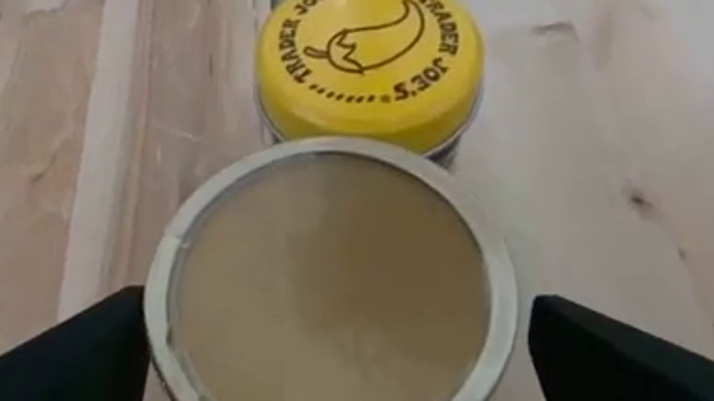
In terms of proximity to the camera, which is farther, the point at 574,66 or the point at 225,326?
the point at 574,66

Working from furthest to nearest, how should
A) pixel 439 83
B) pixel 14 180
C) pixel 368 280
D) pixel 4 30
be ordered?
pixel 4 30 → pixel 14 180 → pixel 439 83 → pixel 368 280

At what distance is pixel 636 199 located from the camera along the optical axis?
0.779 feet

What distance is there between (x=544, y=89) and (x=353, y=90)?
0.553 feet

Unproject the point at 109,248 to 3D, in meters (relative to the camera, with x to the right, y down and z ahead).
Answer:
(-0.096, 0.018, 0.226)

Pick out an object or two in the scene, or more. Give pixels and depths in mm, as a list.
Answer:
- yellow-lidded jar [371,59]: 126 mm

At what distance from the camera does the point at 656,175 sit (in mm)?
243

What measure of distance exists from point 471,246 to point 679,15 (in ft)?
0.815

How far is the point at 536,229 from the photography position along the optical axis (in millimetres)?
230

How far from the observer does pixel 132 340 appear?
0.090m

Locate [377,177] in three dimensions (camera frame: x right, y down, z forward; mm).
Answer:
(3, -4, 106)

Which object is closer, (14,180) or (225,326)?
(225,326)

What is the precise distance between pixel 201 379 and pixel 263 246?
2.4cm

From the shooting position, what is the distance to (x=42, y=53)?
28.7 cm

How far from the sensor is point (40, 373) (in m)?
0.067

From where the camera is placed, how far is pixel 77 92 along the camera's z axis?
27.1 cm

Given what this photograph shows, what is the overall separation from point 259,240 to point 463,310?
35 millimetres

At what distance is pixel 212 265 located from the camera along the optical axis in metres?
0.098
